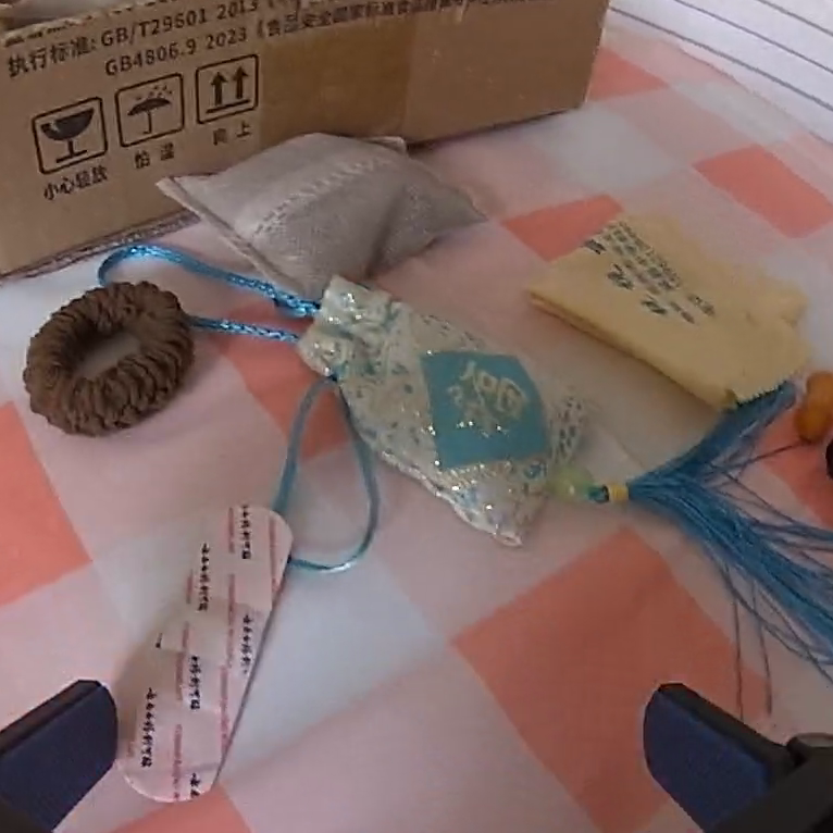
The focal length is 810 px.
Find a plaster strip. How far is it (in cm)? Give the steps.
Pixel: (200, 655)
Opposite edges: (156, 636), (255, 669)
Span in the image = √((255 - 156)² + (669 - 636)²) = 104 px
Actual span ≈ 2.2 cm
Depth = focal length × actual span / span in the image = 810 × 2.2 / 104 = 17.1 cm
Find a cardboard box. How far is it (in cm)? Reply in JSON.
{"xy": [283, 82], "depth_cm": 22.2}
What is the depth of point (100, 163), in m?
0.207
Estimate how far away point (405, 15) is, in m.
0.226
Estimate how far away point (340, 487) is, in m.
0.191
